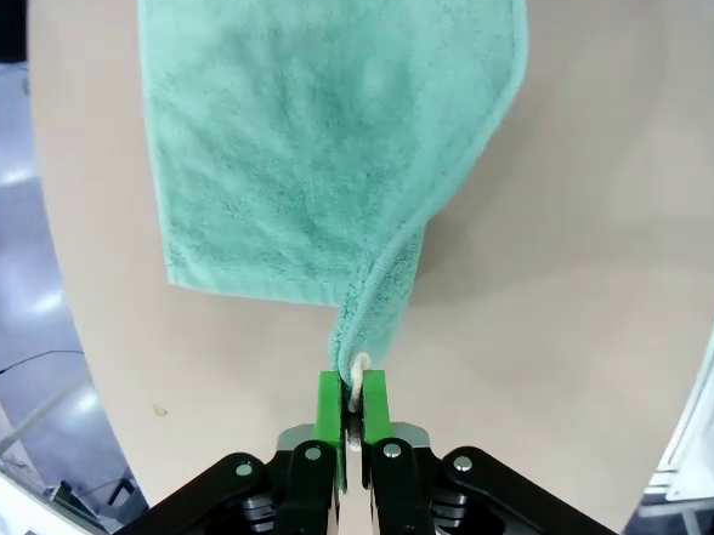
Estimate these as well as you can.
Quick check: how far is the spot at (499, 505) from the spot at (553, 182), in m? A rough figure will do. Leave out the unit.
0.21
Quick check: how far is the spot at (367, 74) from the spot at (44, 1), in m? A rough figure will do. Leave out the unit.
0.33
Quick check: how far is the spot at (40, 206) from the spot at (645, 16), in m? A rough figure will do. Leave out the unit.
1.99
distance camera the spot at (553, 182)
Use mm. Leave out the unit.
245
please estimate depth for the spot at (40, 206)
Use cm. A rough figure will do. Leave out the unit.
151
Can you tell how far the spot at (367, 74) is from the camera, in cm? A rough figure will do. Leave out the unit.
25
